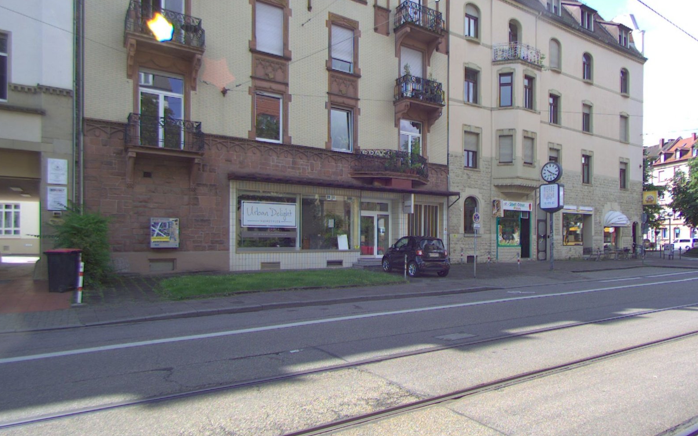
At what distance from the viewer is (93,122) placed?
15.0 metres

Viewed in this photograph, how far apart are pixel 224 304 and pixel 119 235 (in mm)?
7607

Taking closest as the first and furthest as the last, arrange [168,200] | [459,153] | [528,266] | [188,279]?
[188,279]
[168,200]
[528,266]
[459,153]

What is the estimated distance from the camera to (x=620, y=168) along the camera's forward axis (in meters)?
33.2

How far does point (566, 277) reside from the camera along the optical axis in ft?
58.1

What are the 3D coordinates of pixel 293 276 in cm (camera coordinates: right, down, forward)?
(-165, 169, 1310)

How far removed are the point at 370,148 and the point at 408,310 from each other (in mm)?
12800

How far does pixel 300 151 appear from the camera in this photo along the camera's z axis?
18815 mm

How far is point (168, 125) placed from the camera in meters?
21.4

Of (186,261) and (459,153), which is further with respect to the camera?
(459,153)

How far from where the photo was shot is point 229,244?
17.1 meters

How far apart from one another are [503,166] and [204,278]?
18448 mm

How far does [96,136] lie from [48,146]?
1.41 m

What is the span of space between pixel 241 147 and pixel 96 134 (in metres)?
4.84

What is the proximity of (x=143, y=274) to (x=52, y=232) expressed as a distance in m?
3.04

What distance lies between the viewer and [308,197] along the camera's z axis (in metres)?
21.8

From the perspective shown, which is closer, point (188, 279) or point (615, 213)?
point (188, 279)

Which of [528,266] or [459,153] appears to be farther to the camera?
[459,153]

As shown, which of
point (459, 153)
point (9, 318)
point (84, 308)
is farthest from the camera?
point (459, 153)

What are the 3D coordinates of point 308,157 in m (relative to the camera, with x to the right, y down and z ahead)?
(-1.74, -2.50, 19.03)

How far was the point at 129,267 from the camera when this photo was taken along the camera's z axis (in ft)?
50.3

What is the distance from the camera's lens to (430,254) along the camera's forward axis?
16.7m

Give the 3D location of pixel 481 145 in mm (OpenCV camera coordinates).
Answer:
(7525, -3957, 24652)
